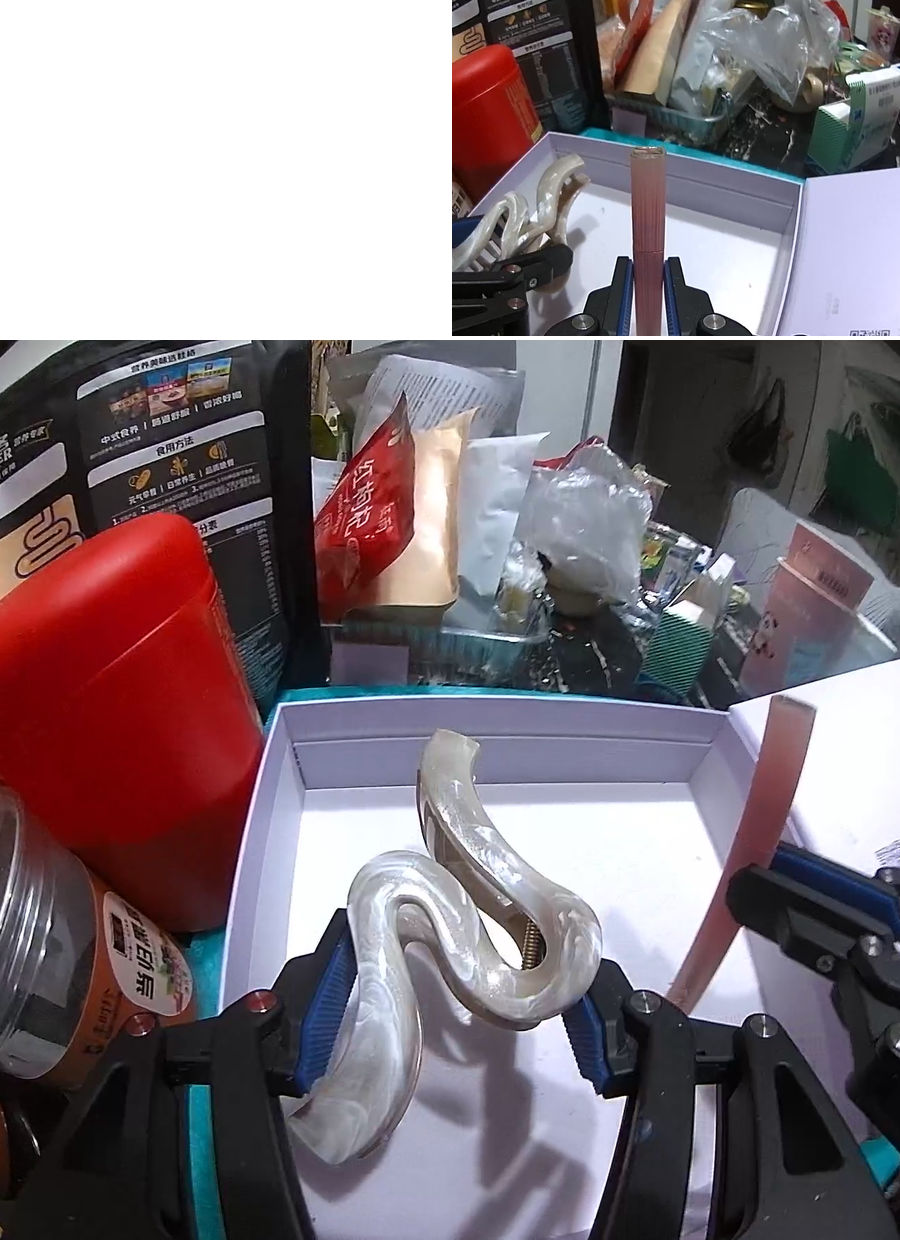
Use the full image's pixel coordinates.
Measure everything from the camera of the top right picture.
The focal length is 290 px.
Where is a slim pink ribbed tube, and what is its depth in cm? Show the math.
Position in the image: (648, 244)
Endpoints: (633, 259), (664, 259)
Size in the image = 664 − 633 = 31 px
True size ≈ 1.2 cm
Depth = focal length × true size ÷ size in the image = 290 × 1.2 ÷ 31 = 11.2 cm
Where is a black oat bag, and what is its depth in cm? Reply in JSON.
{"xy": [504, 24], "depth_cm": 23.8}
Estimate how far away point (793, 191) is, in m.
0.178
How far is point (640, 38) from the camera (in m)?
0.281
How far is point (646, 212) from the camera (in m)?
0.103
